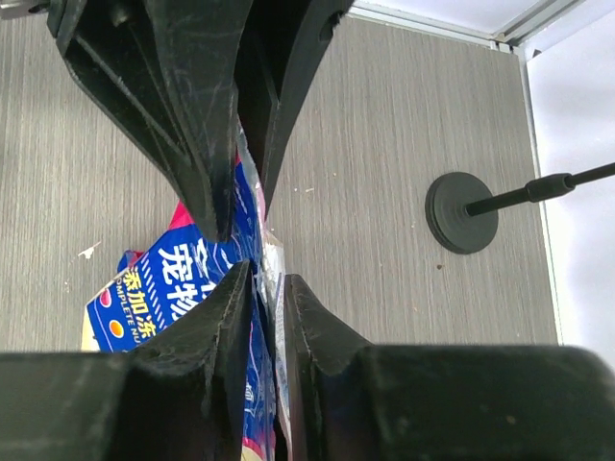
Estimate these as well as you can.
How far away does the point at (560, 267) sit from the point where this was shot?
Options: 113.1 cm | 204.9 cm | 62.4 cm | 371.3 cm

62.4 cm

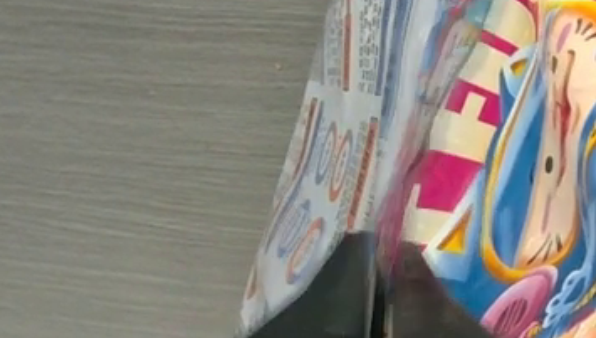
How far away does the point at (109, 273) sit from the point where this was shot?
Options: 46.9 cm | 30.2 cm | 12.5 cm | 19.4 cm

46.9 cm

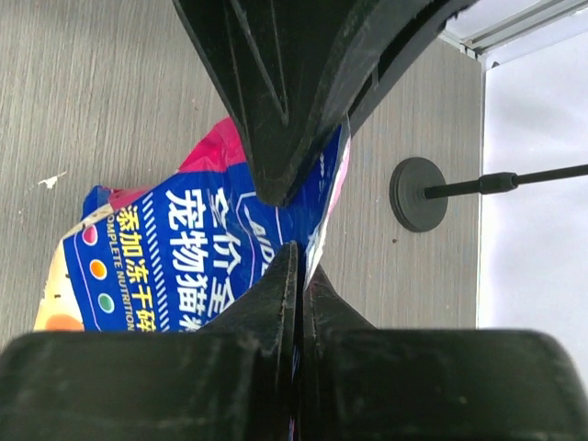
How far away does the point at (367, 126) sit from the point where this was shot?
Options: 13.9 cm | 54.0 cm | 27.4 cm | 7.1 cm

54.0 cm

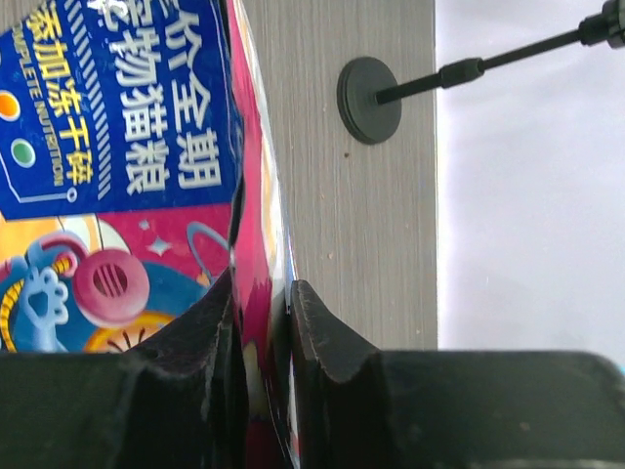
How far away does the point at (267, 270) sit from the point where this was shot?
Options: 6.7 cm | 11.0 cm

11.0 cm

